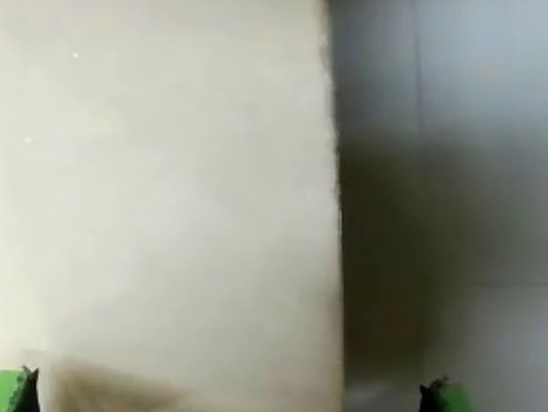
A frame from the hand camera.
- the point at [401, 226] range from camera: 22.8 cm.
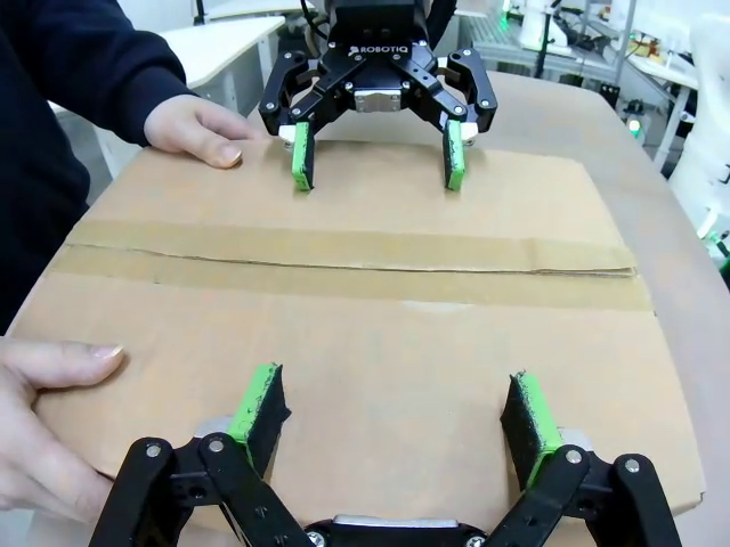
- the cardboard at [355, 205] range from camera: 24.0 cm.
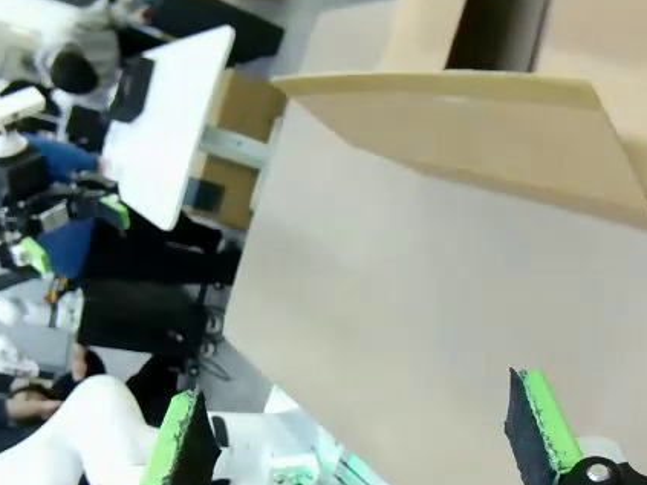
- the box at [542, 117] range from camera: 31.6 cm.
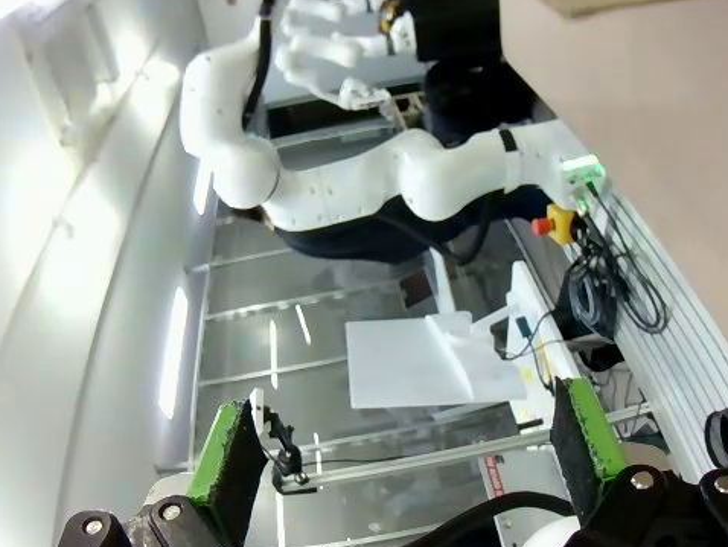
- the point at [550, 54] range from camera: 80.4 cm.
